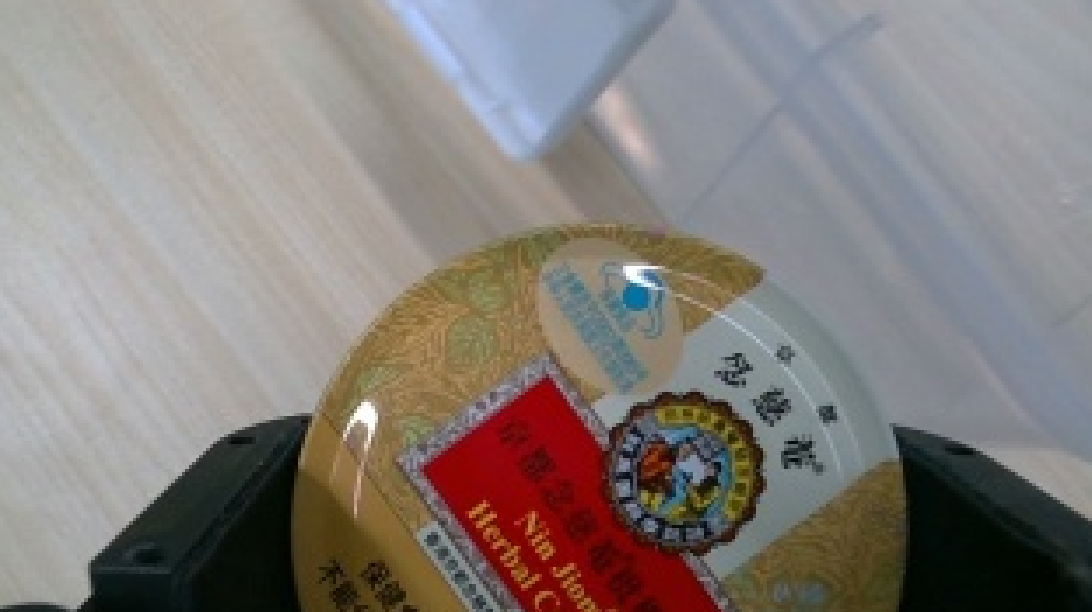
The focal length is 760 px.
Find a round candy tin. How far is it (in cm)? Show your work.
Pixel: (600, 526)
Edges: (295, 522), (904, 522)
Size in the image = 904 - 295 = 609 px
Actual size: about 5.9 cm
Depth = focal length * actual size / size in the image = 760 * 5.9 / 609 = 7.4 cm
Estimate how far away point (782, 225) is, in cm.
22.4
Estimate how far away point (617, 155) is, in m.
0.223
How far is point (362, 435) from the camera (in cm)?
7.2
